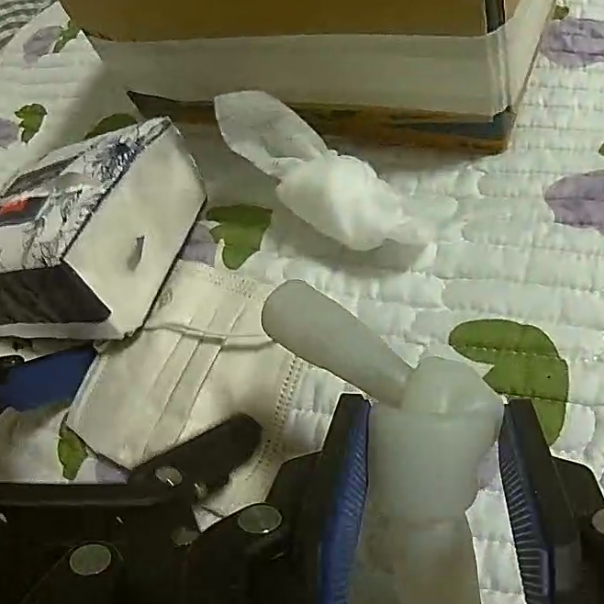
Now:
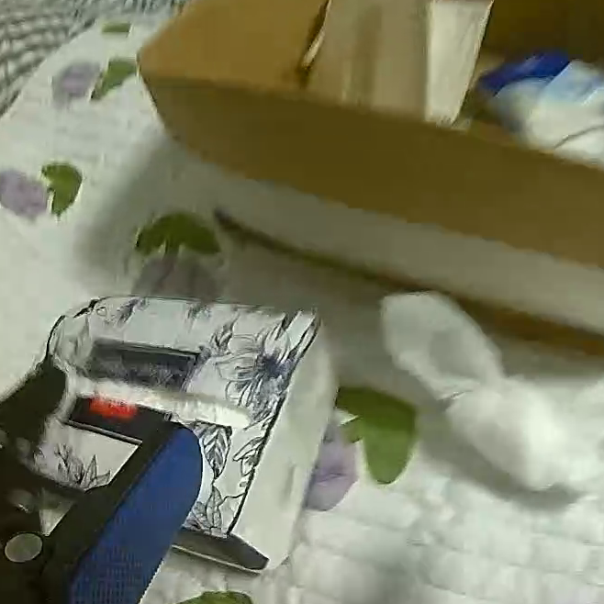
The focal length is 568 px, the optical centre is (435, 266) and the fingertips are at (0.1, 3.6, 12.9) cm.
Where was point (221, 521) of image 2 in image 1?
[57, 252]
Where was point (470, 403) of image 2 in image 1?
[292, 176]
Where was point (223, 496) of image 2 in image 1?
[63, 234]
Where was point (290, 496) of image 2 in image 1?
[139, 265]
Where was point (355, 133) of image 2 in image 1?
out of view
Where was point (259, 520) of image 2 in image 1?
[97, 265]
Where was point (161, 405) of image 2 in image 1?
[42, 192]
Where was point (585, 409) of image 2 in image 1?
[429, 196]
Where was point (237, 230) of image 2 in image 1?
[140, 100]
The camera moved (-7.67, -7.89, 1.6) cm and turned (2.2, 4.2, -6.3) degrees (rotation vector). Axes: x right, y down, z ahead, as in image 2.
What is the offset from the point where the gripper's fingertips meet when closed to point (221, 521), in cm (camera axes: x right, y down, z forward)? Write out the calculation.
Same point in image 1: (57, 252)
Lens distortion: too large to triangulate
Estimated depth: about 13.7 cm
Right of the camera: about -5.9 cm
Down from the camera: about 7.0 cm
Offset = (right, down, depth) - fingertips = (-5.9, 7.0, 13.7) - (0.1, 3.6, 12.9) = (-6.0, 3.4, 0.8) cm
Between the fingers? no
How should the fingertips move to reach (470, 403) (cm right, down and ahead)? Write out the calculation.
Same point in image 1: (292, 176)
Lens distortion: small
Corrected for the turn = (292, 176) rotated by (-2.2, -4.2, 6.3) degrees = (258, 179)
Disparity in y = 179 - 403 = -224 px
Pixels from centre = 179 - 266 = -87 px
Depth = (focal length * move down - pixels from centre * move ahead) / disparity = (568 * (-7.89) - (-87) * 1.6) / (-224) = (-4481.52 - (-139.2)) / (-224) = -4342.32 / (-224) = 19.4 cm
Right of the camera = (x - centre x) * depth / focal length = (470 - 435) * 19.4 / 568 = 1.2 cm
Down from the camera = (y - centre y) * depth / focal length = (403 - 266) * 19.4 / 568 = 4.7 cm
Offset = (right, down, depth) - fingertips = (1.2, 4.7, 19.4) - (0.1, 3.6, 12.9) = (1.1, 1.1, 6.5) cm
Between the fingers? no
